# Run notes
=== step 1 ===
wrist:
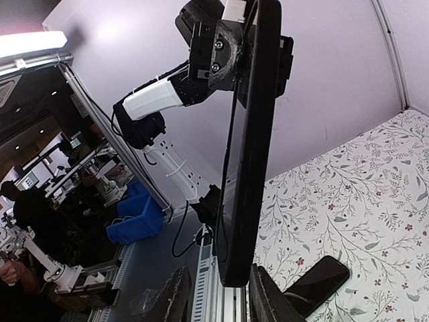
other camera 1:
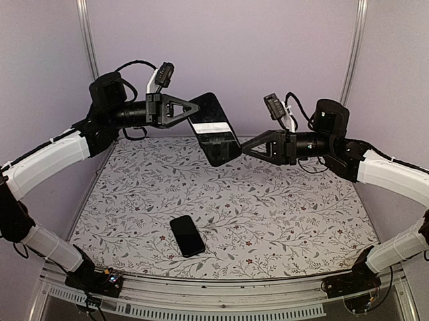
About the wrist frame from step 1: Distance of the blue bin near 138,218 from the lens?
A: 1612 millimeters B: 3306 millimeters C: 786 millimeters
C: 786 millimeters
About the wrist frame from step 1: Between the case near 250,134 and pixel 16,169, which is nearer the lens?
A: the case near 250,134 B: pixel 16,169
A: the case near 250,134
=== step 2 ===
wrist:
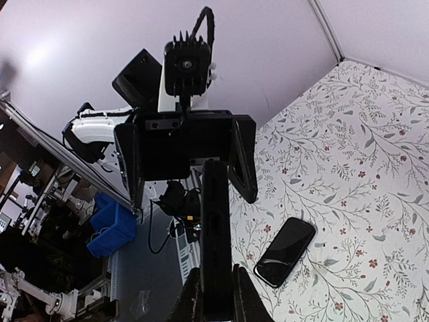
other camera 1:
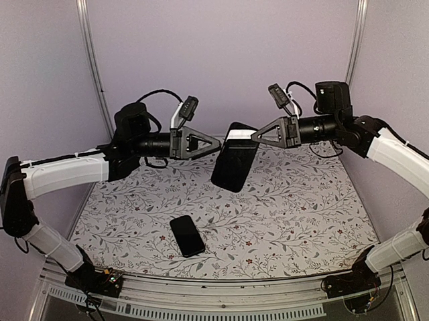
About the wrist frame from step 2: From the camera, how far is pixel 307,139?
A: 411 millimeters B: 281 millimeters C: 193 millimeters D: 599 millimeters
D: 599 millimeters
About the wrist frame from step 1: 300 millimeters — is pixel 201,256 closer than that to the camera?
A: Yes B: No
B: No
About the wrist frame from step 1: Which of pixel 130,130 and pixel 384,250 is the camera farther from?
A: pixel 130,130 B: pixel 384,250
A: pixel 130,130
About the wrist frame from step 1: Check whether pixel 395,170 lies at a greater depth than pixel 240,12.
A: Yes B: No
A: Yes
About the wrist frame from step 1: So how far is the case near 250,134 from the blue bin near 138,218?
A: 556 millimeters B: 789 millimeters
B: 789 millimeters
